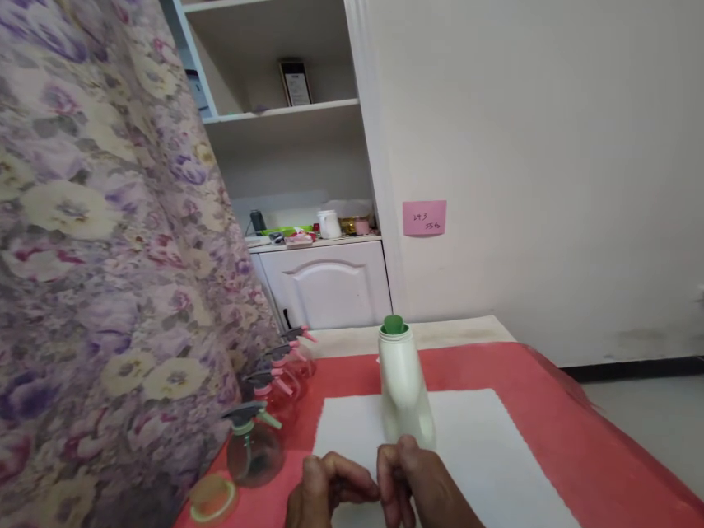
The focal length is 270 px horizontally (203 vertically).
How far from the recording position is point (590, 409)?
51.2 centimetres

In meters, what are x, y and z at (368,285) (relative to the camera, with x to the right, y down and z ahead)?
(0.061, 0.100, 0.947)

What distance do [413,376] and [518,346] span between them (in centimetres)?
50.6

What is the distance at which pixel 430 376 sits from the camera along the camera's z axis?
66.3 centimetres

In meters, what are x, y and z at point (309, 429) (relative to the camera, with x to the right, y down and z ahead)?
(-0.084, 0.440, 0.534)

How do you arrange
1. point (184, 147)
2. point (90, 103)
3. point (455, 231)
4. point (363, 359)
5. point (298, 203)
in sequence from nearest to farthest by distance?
1. point (90, 103)
2. point (184, 147)
3. point (363, 359)
4. point (455, 231)
5. point (298, 203)

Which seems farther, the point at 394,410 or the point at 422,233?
the point at 422,233

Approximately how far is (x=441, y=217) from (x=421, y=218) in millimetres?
63

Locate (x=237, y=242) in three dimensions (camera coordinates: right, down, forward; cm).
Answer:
(-32.0, -8.1, 76.7)

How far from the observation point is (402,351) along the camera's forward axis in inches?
17.79

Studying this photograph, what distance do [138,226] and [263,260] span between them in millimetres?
499

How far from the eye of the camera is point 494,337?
2.677ft

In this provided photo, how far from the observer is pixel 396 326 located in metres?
0.474

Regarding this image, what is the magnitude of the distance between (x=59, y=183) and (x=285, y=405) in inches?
23.90

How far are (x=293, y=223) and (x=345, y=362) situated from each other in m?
0.800

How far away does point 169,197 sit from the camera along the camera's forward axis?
0.600m

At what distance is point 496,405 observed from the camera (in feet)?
1.756

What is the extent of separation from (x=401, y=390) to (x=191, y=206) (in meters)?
0.698

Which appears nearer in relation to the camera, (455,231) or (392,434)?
(392,434)

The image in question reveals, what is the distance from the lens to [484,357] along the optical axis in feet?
2.350

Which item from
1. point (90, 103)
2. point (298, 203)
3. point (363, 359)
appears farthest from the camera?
point (298, 203)

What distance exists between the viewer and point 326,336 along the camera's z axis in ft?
2.929

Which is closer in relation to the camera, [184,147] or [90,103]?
[90,103]
